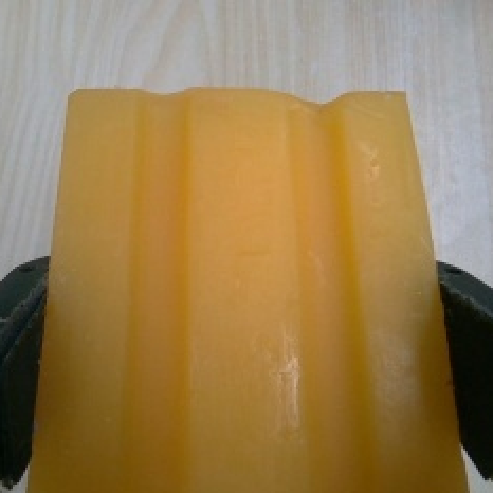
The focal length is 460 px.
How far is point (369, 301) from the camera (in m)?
0.077
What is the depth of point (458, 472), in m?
0.071
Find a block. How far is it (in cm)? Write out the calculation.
Pixel: (242, 263)
Edges: (47, 298), (439, 298)
Apparent size = 439 - 47 = 392 px
Physical size ≈ 6.6 cm
Depth = focal length · physical size / apparent size = 460 · 6.6 / 392 = 7.7 cm
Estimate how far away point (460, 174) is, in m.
0.192
